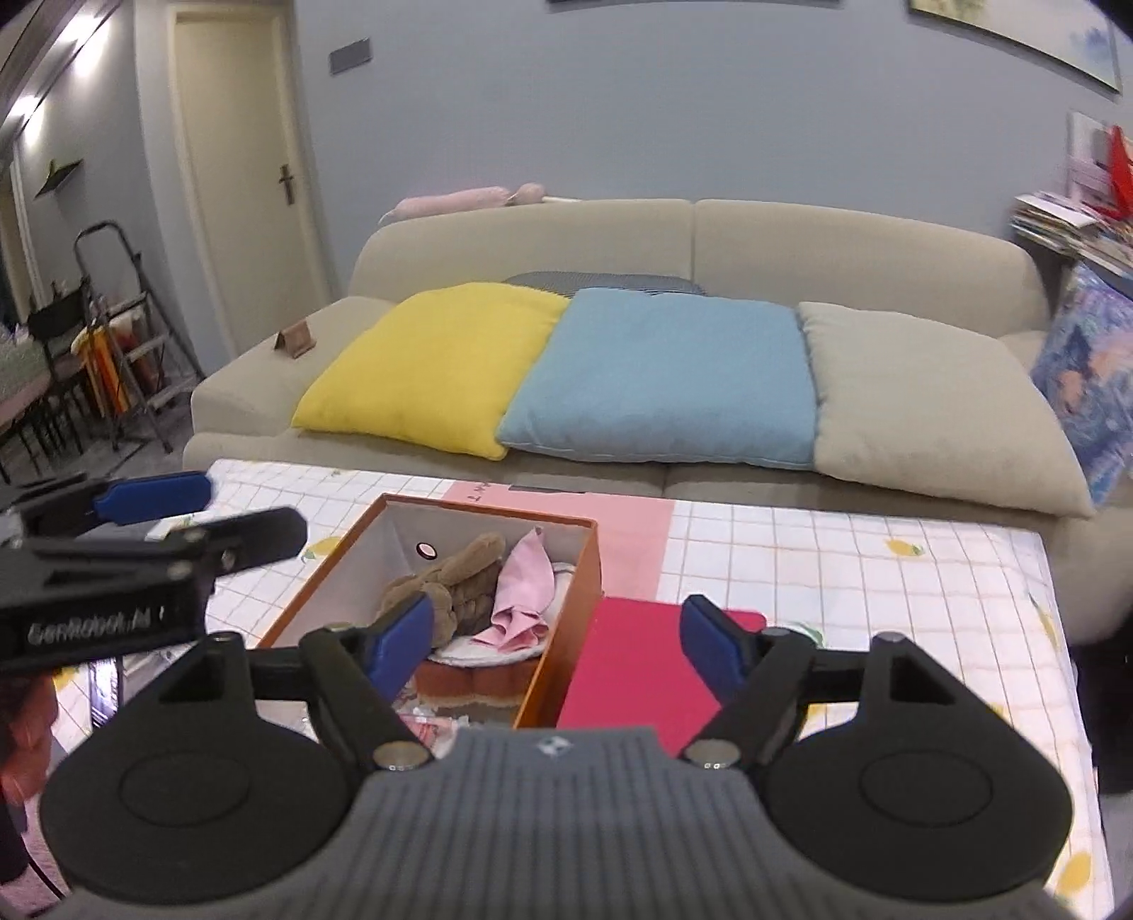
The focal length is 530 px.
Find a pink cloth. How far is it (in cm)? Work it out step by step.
Position in the image: (525, 589)
Edges: (498, 581), (550, 602)
Size in the image = √((550 - 498)² + (602 - 581)²) = 56 px
True size ≈ 4.9 cm
Distance from the camera = focal length × true size / size in the image = 530 × 4.9 / 56 = 46.4 cm
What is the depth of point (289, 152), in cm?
241.5
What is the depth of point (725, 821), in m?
0.043
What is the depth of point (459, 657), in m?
0.384
